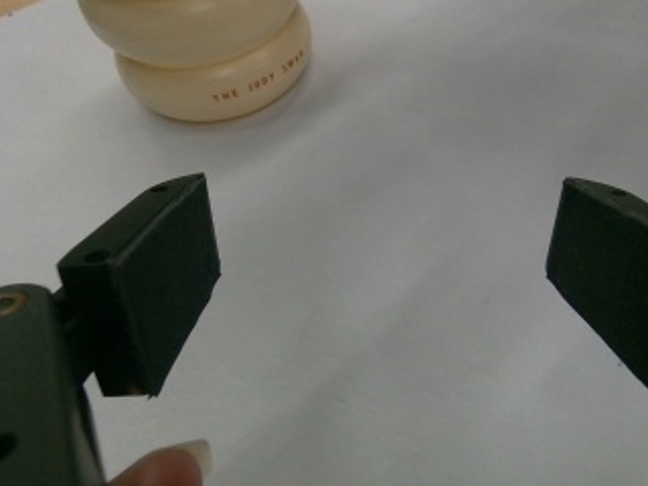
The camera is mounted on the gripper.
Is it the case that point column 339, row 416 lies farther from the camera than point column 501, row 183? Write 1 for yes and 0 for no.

0

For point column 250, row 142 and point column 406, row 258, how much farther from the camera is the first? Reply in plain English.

Along the depth axis, point column 250, row 142 lies beyond point column 406, row 258 by 4.7 cm.

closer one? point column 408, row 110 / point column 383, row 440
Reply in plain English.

Of point column 383, row 440 and point column 408, row 110, the one nearer the lens is point column 383, row 440.

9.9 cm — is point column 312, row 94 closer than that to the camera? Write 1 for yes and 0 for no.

0

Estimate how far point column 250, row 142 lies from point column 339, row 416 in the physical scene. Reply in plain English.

As the crow flies, point column 339, row 416 to point column 250, row 142 is 14.1 cm.

